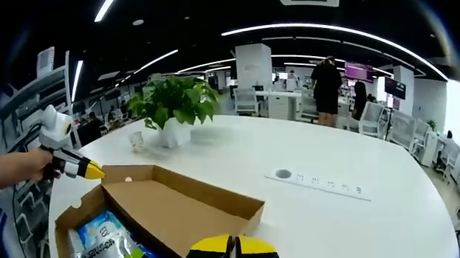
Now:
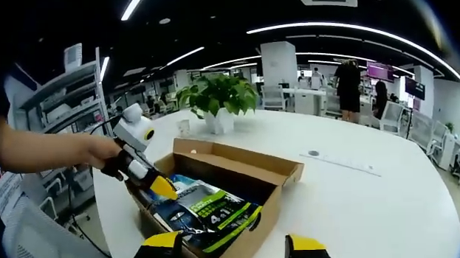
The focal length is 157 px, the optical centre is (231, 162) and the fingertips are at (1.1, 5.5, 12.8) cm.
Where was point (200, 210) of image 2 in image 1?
out of view
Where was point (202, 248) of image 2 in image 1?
out of view
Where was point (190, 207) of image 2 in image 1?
out of view
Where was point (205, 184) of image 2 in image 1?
[126, 236]
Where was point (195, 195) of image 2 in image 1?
[110, 254]
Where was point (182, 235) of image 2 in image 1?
out of view
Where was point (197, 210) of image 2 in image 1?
out of view
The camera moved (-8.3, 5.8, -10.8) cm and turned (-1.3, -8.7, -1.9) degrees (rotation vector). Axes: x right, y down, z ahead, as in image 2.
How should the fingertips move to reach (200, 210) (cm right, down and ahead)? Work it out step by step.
Same point in image 1: out of view, so can't triangulate
Depth ≈ 23.3 cm
Right of the camera ≈ -4.9 cm
Down from the camera ≈ 7.6 cm
Offset = (right, down, depth) - fingertips = (-4.9, 7.6, 23.3) - (1.1, 5.5, 12.8) = (-6.0, 2.1, 10.5) cm
Between the fingers? no
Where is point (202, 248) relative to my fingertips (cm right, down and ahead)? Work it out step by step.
Same point in image 1: out of view, so can't triangulate
Depth ≈ 16.6 cm
Right of the camera ≈ -3.5 cm
Down from the camera ≈ 10.4 cm
Offset = (right, down, depth) - fingertips = (-3.5, 10.4, 16.6) - (1.1, 5.5, 12.8) = (-4.6, 4.9, 3.8) cm
Between the fingers? no
